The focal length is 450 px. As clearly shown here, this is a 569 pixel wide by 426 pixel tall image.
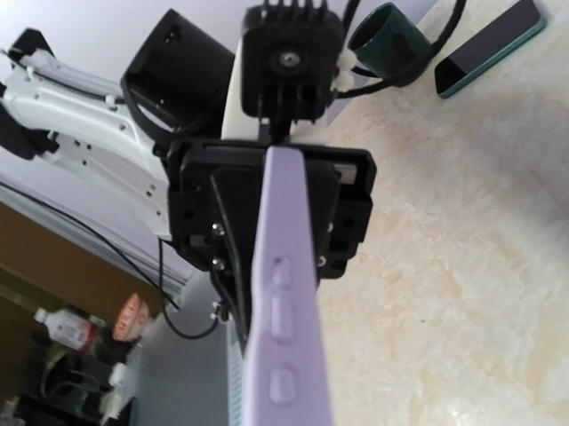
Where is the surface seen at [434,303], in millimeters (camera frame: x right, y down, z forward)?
(128, 75, 361)

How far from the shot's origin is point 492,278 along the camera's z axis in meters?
0.325

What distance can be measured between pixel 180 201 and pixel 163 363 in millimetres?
665

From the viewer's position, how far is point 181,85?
25.8 centimetres

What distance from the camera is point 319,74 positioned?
0.557 ft

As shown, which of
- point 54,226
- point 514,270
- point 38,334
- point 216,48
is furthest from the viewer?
point 38,334

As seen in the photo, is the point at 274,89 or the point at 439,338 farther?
the point at 439,338

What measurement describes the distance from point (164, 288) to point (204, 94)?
73.4 cm

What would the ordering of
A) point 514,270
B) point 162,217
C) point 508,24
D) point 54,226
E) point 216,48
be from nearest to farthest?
point 216,48 → point 514,270 → point 508,24 → point 162,217 → point 54,226

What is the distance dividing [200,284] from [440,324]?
577 mm

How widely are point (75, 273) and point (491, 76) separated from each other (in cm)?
160.2

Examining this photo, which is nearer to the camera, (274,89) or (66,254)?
(274,89)

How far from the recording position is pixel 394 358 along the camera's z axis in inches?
14.40

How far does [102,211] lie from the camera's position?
2.740 feet

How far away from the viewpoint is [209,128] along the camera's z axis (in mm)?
275

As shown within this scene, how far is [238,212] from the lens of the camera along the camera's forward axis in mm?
181

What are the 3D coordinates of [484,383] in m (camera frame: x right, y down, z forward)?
(0.139, 0.117, 0.283)

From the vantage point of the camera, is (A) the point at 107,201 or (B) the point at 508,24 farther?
(A) the point at 107,201

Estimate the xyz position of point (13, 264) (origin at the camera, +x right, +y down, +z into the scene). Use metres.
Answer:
(-1.000, 0.194, 1.550)

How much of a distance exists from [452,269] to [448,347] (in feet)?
0.228

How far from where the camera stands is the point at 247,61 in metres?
0.164

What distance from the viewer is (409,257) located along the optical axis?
41.7 cm

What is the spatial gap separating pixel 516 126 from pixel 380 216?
173 mm
